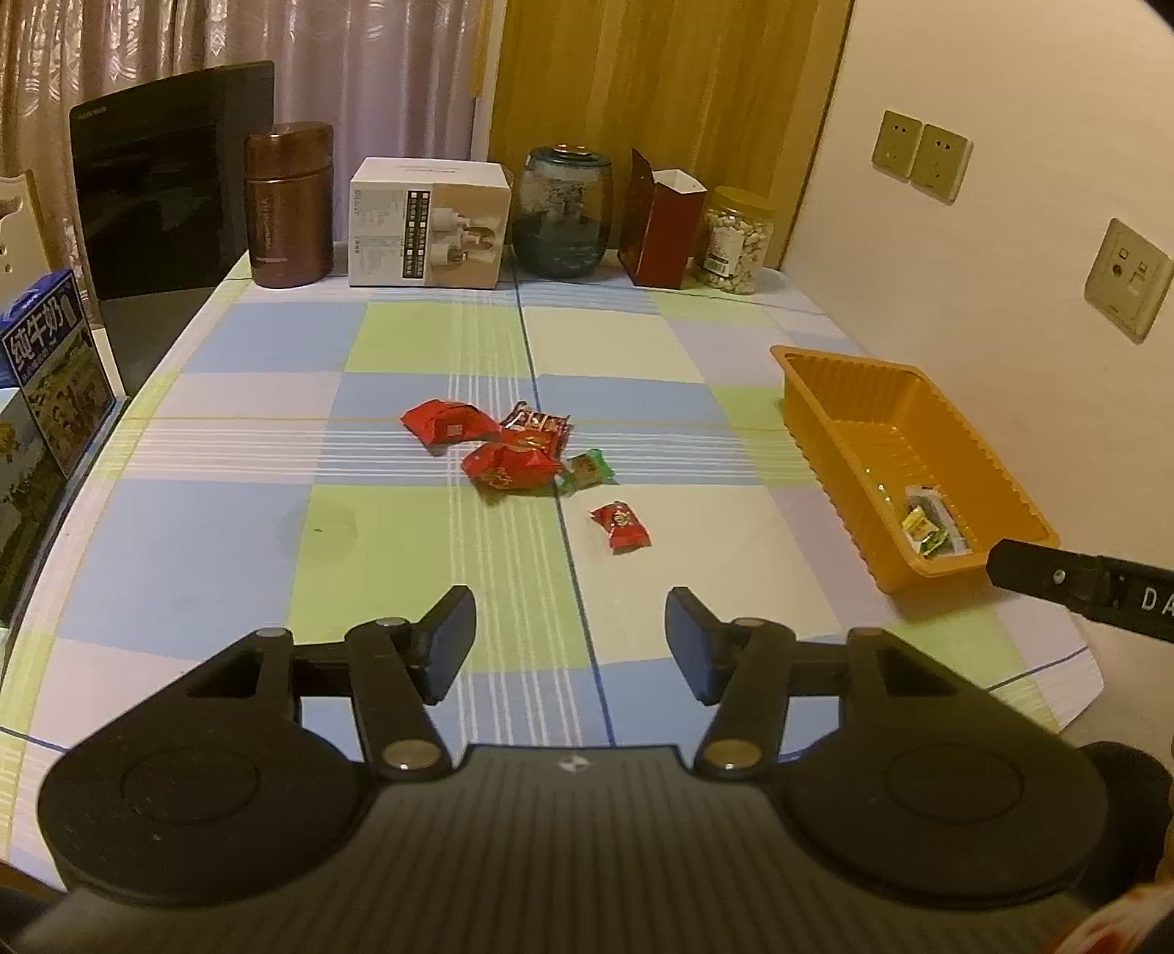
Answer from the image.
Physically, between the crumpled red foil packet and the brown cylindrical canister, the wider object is the brown cylindrical canister.
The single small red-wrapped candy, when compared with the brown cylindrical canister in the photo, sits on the right.
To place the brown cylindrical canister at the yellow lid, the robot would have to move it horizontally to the right in the image.
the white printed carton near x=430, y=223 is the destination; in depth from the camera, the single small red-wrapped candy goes farther
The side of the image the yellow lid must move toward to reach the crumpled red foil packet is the left.
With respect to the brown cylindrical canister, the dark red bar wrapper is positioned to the right in the frame.
